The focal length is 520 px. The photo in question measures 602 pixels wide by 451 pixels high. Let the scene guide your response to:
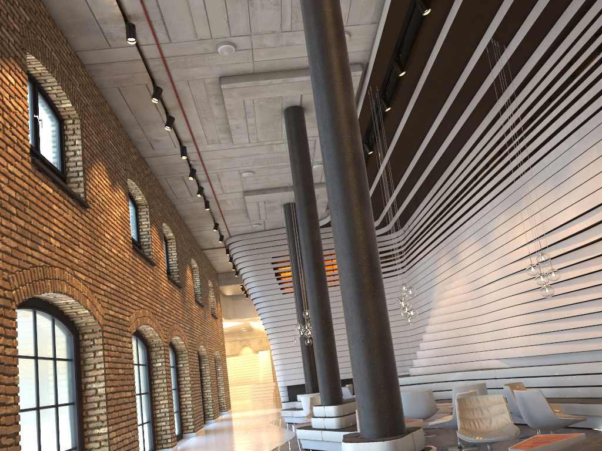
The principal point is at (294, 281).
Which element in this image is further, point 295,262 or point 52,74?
point 295,262

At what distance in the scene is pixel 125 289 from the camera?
8.52 meters

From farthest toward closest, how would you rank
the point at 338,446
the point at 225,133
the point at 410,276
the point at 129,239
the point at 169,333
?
the point at 410,276 > the point at 169,333 > the point at 225,133 > the point at 129,239 > the point at 338,446

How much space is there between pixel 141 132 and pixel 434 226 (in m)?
7.16

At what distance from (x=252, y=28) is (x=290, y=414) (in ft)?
31.0

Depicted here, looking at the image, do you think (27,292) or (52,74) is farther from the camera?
(52,74)

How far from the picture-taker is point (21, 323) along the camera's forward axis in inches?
224

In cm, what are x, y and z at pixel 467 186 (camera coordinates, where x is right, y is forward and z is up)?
(362, 1089, 200)

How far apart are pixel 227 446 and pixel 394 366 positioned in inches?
280

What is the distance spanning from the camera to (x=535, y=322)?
8.62m

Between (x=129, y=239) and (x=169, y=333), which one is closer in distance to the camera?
(x=129, y=239)

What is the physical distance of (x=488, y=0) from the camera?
6.80 metres

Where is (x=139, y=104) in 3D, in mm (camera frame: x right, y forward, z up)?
(-2682, 8915, 3052)

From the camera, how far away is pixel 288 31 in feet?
24.6

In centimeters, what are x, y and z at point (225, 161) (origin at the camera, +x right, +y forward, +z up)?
(-157, 1168, 270)

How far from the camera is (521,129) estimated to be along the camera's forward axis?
27.4ft

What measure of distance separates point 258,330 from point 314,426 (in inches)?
1163

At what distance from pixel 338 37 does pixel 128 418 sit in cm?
607

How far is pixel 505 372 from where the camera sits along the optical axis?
9381 millimetres

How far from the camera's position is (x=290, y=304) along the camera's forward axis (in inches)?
683

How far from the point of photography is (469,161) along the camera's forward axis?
10509mm

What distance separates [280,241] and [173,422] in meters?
8.17

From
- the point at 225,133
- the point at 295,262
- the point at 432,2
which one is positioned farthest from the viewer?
the point at 295,262
